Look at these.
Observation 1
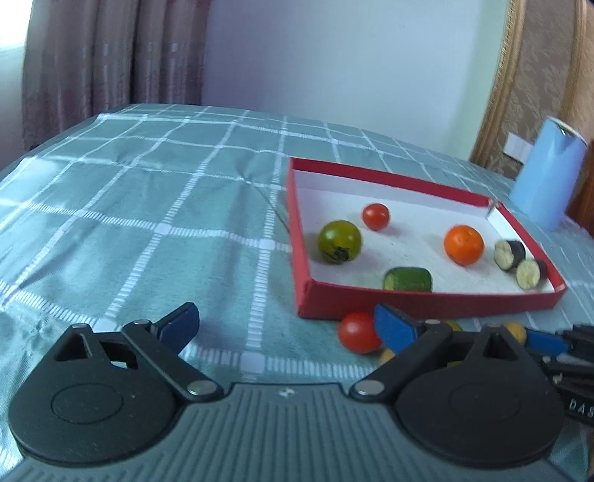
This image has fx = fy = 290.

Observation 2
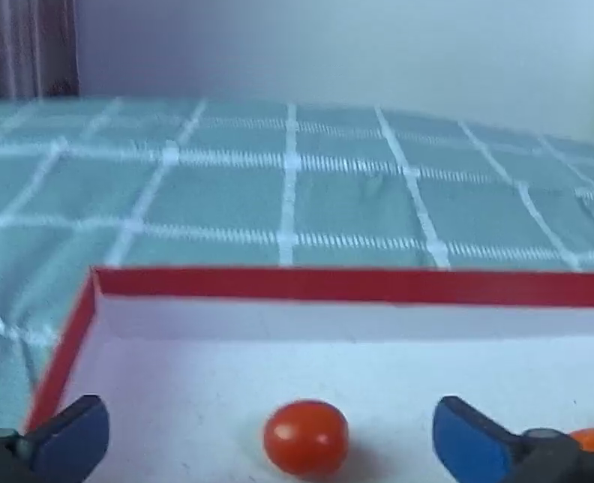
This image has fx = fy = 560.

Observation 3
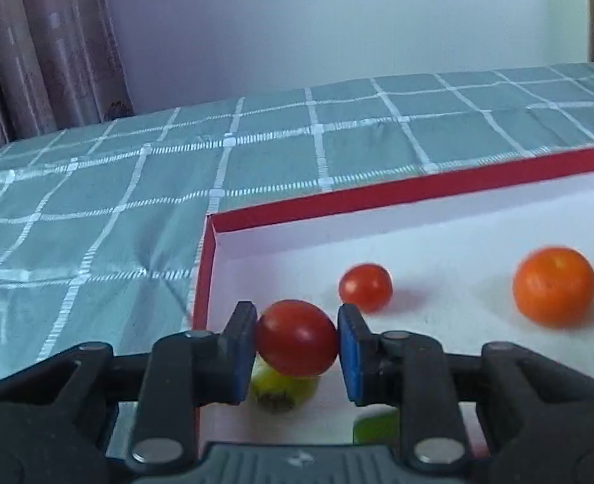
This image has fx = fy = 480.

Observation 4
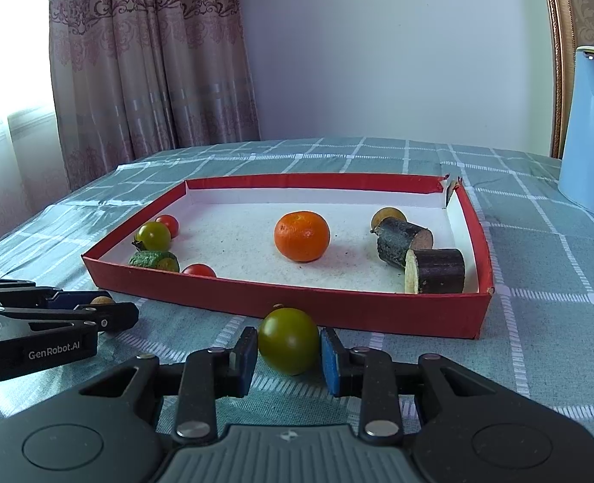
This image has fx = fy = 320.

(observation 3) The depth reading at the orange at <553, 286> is 20.9 centimeters.
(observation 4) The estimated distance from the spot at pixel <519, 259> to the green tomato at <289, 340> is 21.9 centimeters.
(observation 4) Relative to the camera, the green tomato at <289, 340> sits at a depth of 13.2 centimeters.
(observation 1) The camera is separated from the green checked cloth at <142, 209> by 23.3 centimeters.
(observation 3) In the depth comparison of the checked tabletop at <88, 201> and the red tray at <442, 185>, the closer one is the red tray.
